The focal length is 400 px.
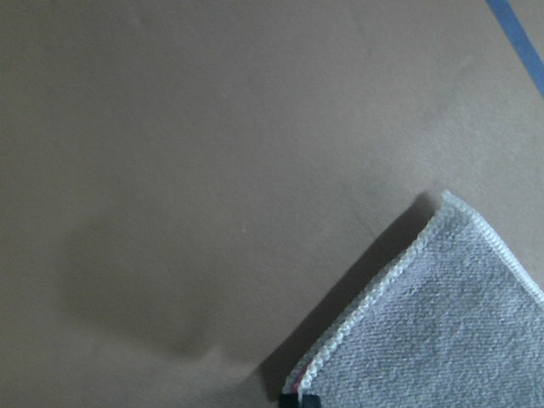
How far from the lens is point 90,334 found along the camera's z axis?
14.9 centimetres

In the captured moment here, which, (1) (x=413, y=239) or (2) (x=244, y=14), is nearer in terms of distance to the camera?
(2) (x=244, y=14)

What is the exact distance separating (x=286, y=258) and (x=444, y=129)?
94 mm

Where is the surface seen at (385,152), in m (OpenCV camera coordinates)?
(0.050, -0.024, 0.175)

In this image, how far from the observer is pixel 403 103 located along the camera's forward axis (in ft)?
0.576

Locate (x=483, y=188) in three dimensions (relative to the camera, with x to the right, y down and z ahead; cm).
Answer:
(10.0, -0.9, 18.8)

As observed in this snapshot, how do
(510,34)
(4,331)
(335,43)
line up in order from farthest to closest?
(510,34) → (335,43) → (4,331)

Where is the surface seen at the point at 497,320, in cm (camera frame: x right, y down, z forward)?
(10.7, 5.4, 18.8)

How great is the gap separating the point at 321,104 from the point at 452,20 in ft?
0.247

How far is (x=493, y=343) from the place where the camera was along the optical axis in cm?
18.8

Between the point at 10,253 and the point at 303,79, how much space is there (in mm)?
129

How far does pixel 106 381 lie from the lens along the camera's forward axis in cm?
15.1

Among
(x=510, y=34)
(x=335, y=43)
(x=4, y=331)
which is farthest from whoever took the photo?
(x=510, y=34)

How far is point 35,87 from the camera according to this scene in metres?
0.140

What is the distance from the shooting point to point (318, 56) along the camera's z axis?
0.165m

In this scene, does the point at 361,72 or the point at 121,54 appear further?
the point at 361,72

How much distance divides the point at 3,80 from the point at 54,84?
16mm

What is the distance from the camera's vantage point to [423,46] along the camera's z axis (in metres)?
0.176

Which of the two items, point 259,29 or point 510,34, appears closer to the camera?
point 259,29

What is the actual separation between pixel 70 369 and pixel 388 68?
0.177m

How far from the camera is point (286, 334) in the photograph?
0.168 m

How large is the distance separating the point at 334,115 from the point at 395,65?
0.120ft

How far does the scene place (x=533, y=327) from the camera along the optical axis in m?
0.193
